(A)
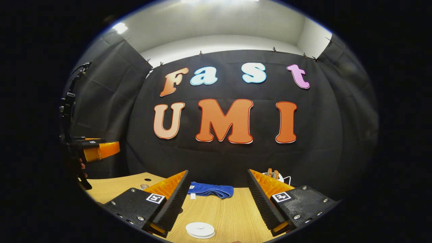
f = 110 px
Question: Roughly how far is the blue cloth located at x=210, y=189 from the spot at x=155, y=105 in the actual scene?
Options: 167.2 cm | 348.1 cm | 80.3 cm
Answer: 80.3 cm

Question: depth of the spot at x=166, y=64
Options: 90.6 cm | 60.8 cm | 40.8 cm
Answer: 90.6 cm

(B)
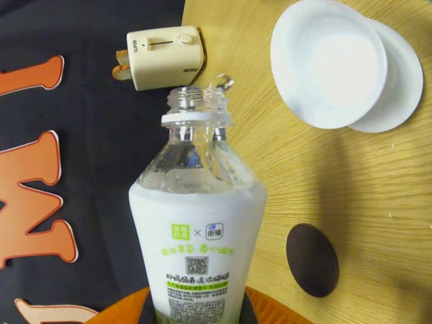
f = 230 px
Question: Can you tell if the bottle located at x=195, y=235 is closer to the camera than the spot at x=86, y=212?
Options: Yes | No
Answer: Yes

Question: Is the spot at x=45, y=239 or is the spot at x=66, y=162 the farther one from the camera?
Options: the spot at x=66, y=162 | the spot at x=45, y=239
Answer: the spot at x=66, y=162

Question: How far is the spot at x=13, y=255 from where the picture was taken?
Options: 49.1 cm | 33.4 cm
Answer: 33.4 cm

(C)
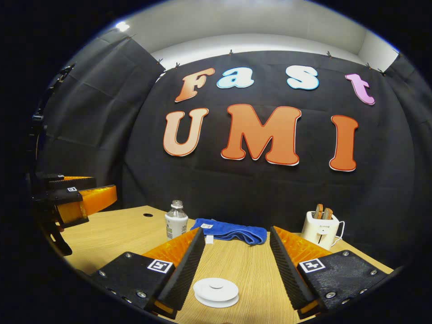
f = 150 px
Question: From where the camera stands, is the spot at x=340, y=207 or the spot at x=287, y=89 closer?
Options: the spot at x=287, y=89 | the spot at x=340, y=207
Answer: the spot at x=340, y=207

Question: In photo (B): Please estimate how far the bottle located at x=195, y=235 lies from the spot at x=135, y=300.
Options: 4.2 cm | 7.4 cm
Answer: 7.4 cm

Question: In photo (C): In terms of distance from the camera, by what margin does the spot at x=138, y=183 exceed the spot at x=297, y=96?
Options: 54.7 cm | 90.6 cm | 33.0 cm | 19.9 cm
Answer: 33.0 cm

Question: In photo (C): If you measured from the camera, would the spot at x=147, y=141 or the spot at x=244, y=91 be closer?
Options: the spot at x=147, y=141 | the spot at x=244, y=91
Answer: the spot at x=244, y=91

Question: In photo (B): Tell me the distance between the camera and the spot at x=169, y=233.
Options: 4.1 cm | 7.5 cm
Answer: 7.5 cm

